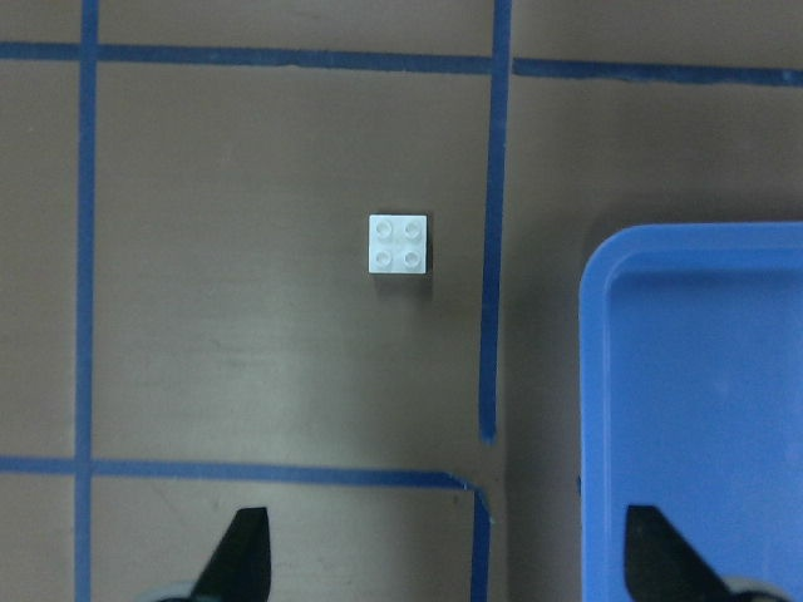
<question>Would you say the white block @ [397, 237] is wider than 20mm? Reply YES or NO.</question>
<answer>YES.</answer>
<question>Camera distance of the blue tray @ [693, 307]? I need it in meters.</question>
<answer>0.343m.</answer>
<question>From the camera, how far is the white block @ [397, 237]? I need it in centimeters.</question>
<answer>32.6cm.</answer>
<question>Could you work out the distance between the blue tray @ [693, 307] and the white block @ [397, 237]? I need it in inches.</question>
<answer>7.1in.</answer>
